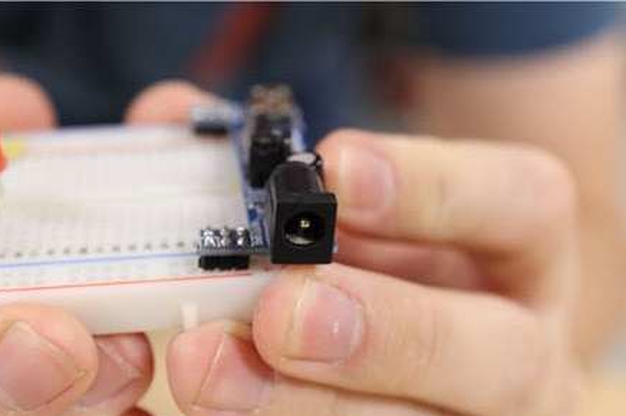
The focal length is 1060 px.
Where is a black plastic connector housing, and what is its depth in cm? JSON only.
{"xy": [299, 215], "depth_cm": 14.4}
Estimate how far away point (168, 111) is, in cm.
20.4
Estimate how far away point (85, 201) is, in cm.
17.3
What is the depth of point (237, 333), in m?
0.156
